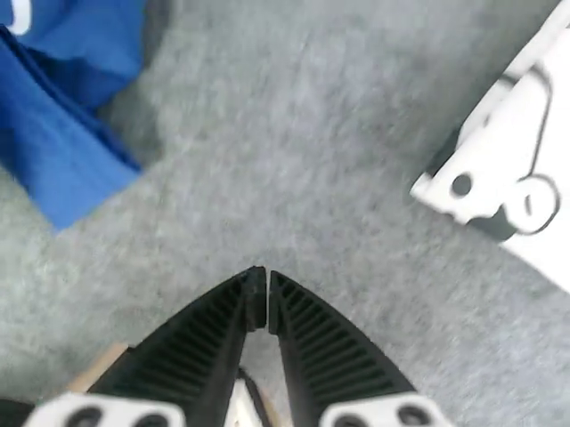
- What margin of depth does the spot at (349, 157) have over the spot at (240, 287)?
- around 0.067 m
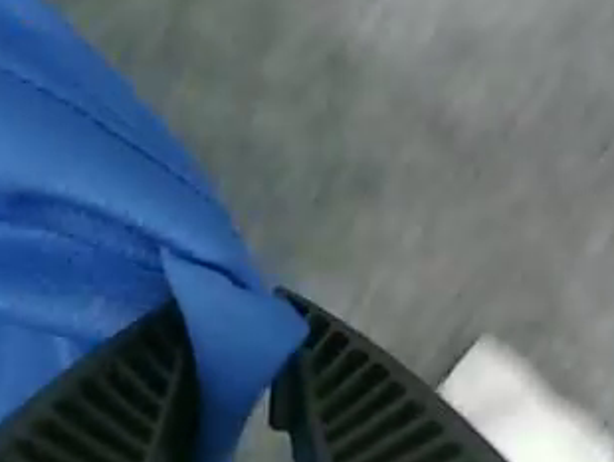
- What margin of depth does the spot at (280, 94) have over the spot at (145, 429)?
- around 0.144 m
